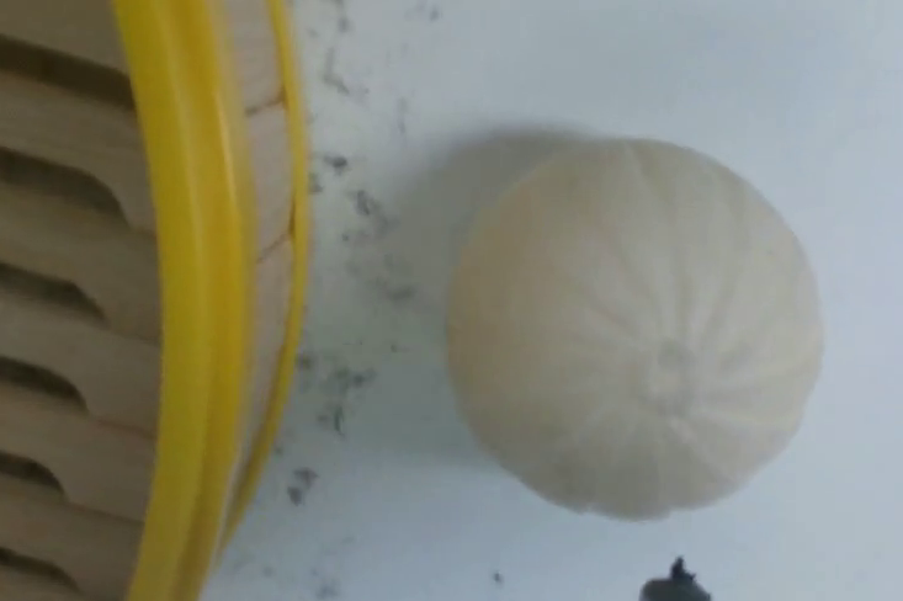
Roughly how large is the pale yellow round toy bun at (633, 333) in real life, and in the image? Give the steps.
Physical size: about 5.0 cm
Endpoints: (508, 189), (755, 472)
Apparent size = sqrt((755 - 508)^2 + (472 - 189)^2) = 376 px
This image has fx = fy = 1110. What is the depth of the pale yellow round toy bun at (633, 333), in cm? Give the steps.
Distance from the camera = focal length * physical size / apparent size = 1110 * 5.0 / 376 = 14.8 cm
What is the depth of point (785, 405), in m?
0.143
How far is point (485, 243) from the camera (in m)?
0.153
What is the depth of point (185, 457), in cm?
11.9
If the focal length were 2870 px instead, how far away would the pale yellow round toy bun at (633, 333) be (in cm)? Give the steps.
Distance from the camera = focal length * physical size / apparent size = 2870 * 5.0 / 376 = 38.2 cm
